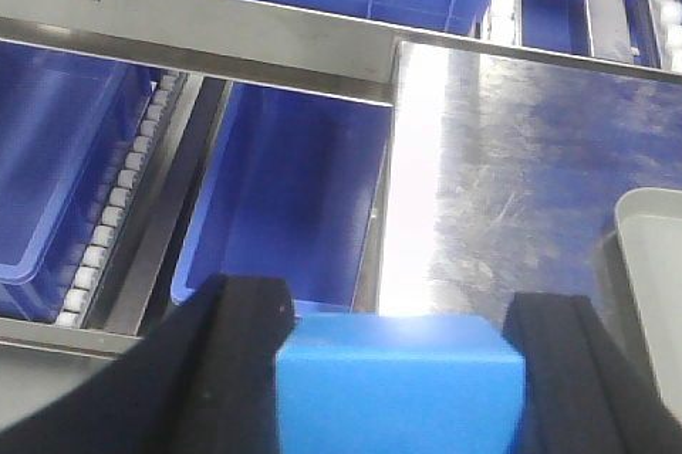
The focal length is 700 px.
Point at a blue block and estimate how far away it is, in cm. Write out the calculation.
Pixel: (399, 443)
Edges: (280, 433), (513, 439)
Size in the image = sqrt((513 - 280)^2 + (439 - 433)^2) = 233 px
Real size: about 3.1 cm
Depth = focal length * real size / size in the image = 700 * 3.1 / 233 = 9.3 cm
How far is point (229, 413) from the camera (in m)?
0.083
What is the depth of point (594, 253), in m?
0.422
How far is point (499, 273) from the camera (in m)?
0.401
